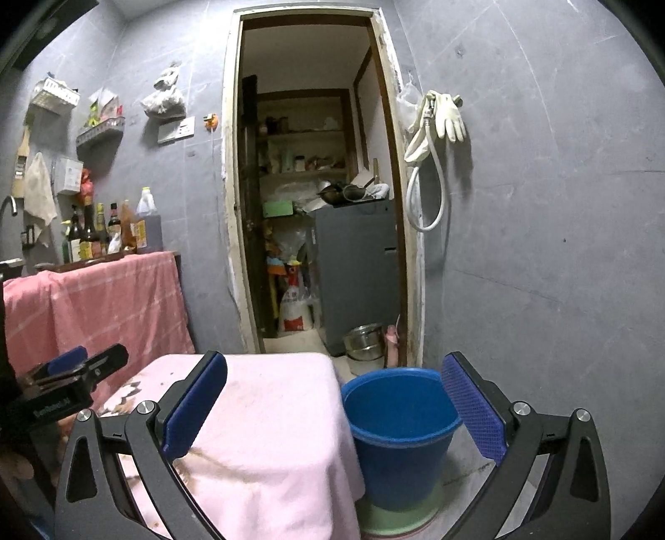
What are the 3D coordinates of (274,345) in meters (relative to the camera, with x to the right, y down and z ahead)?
(-0.391, 0.514, 1.667)

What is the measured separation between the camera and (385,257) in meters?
1.403

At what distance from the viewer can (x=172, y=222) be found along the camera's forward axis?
0.850 meters

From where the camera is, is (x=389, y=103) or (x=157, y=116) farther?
(x=389, y=103)

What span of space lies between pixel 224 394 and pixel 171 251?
621 millimetres

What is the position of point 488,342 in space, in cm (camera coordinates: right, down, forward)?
(53.2, 24.4, 73.3)

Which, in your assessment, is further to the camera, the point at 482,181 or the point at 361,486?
the point at 482,181

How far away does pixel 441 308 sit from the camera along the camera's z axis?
3.461 feet

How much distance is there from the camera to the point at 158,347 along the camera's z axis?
0.601 m

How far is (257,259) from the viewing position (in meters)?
1.719

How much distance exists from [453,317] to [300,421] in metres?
0.834

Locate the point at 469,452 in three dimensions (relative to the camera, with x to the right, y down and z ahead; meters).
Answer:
(0.474, 0.622, 0.626)

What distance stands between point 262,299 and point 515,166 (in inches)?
64.92

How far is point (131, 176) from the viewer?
781mm

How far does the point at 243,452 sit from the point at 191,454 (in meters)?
0.074

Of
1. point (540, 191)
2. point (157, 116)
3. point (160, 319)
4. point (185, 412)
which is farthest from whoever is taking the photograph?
point (157, 116)

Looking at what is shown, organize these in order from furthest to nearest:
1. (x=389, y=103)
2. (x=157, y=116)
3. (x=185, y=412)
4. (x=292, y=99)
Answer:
(x=292, y=99), (x=389, y=103), (x=157, y=116), (x=185, y=412)

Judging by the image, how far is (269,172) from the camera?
6.783 feet

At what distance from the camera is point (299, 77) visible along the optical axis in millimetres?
1762

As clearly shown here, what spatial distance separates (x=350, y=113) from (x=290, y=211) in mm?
1067

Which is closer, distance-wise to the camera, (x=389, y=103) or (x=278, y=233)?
(x=389, y=103)

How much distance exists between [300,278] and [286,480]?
173.7cm

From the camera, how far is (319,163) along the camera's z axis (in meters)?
2.157
